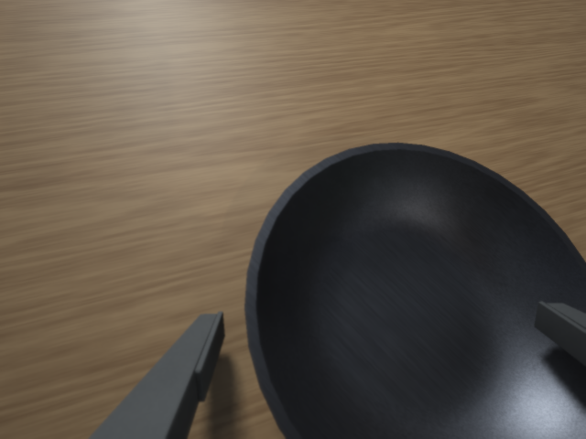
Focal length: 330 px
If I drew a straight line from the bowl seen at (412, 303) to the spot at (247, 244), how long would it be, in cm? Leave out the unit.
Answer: 6.3
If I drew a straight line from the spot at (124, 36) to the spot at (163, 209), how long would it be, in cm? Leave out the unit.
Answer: 9.7
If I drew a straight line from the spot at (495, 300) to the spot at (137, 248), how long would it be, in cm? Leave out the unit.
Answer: 13.0
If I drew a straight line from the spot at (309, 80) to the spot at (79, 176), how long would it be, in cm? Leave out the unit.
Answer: 11.0
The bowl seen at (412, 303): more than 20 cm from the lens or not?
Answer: no
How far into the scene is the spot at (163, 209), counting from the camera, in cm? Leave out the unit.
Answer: 12.3
